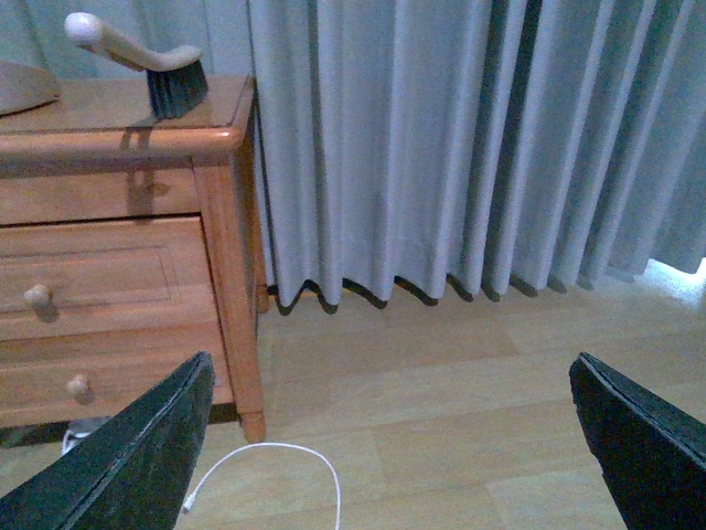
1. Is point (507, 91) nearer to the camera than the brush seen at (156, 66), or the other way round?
The brush seen at (156, 66).
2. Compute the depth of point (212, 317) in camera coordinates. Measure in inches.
21.2 inches.
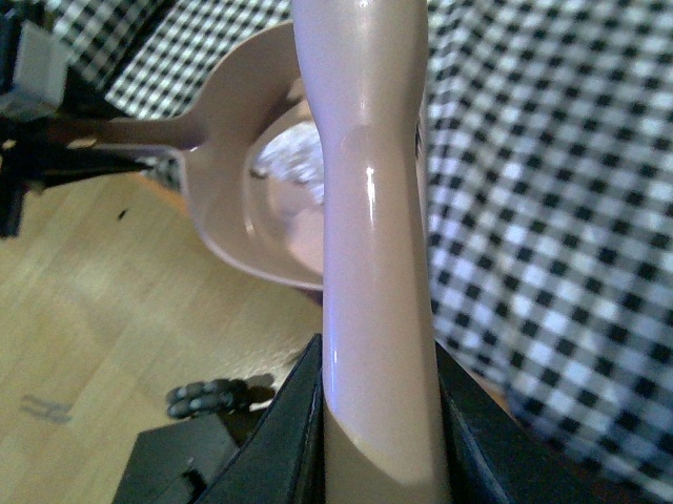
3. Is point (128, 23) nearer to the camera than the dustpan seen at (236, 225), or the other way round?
The dustpan seen at (236, 225).
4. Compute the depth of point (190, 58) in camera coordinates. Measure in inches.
17.0 inches.
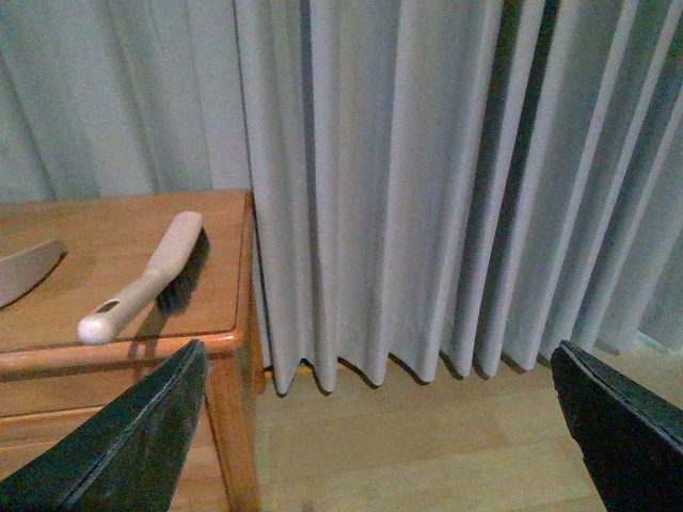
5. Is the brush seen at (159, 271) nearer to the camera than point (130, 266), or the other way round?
The brush seen at (159, 271).
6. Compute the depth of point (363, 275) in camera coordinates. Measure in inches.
36.4 inches.
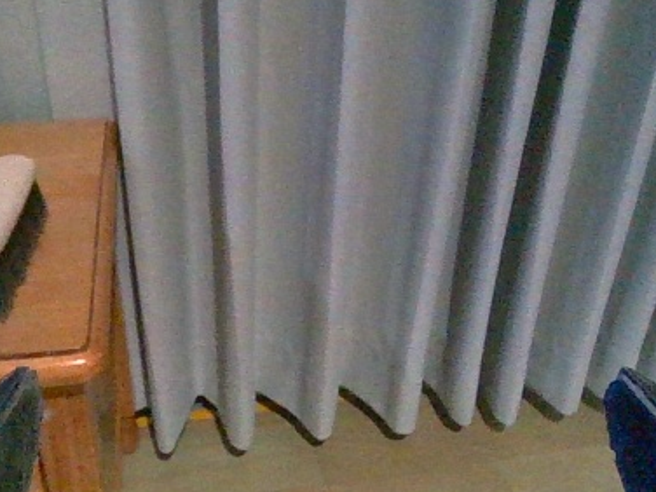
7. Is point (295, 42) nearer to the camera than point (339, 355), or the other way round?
Point (295, 42).
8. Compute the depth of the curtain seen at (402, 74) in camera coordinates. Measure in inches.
31.6 inches.
